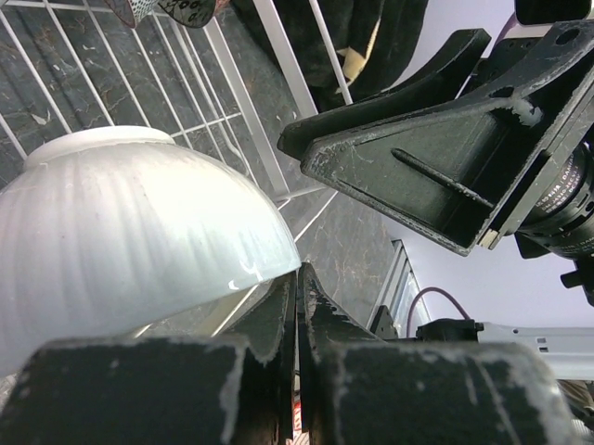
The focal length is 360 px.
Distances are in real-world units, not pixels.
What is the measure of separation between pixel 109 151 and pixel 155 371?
0.303 ft

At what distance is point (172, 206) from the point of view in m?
0.095

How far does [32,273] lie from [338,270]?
441 mm

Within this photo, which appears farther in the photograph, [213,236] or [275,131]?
[275,131]

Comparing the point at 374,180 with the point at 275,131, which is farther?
the point at 275,131

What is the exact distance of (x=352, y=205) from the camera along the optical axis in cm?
60.5

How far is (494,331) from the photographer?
43.2cm

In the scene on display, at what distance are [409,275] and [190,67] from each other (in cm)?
60.5

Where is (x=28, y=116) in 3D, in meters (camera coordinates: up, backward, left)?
(0.063, -0.212, 0.163)

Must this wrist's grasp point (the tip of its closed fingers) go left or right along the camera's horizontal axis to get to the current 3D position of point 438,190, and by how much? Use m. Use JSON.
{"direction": "right", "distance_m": 0.060}

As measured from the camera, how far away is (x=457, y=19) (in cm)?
56.0

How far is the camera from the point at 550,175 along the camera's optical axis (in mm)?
156

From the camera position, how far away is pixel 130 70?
0.283 meters

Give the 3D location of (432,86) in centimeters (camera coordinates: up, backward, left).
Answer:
(6.8, -18.1, -6.5)

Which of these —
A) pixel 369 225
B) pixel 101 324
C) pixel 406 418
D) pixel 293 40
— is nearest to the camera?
pixel 406 418

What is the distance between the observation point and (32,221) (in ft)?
0.288

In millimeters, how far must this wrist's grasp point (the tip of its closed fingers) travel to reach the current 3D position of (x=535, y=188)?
108

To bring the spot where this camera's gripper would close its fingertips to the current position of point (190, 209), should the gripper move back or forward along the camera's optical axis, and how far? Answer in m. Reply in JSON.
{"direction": "back", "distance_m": 0.052}

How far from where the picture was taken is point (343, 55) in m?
0.434

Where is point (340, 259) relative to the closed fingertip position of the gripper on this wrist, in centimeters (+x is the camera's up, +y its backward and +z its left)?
(-3.4, -37.0, -5.6)

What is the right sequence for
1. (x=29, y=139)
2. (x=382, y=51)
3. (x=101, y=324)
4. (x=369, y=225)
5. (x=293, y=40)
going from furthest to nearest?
(x=369, y=225), (x=382, y=51), (x=293, y=40), (x=29, y=139), (x=101, y=324)

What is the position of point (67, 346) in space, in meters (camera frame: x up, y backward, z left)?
(-0.012, -0.034, 0.022)

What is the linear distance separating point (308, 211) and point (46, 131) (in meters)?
0.304

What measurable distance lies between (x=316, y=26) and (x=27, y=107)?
0.302 meters

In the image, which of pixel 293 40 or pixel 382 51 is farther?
pixel 382 51

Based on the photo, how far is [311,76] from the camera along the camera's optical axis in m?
0.471
